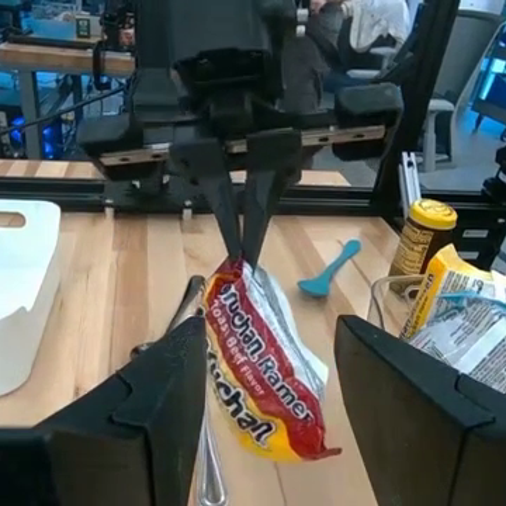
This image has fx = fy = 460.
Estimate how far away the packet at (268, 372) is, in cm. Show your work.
Physical size ≈ 9.4 cm
Edge pixels: (252, 268), (282, 459)
Size in pixels = √((282 − 252)² + (459 − 268)²) = 193 px
Distance = focal length × physical size / size in pixels = 460 × 9.4 / 193 = 22.4 cm
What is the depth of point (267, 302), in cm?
23.3
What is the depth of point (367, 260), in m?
0.604
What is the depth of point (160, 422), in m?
0.063
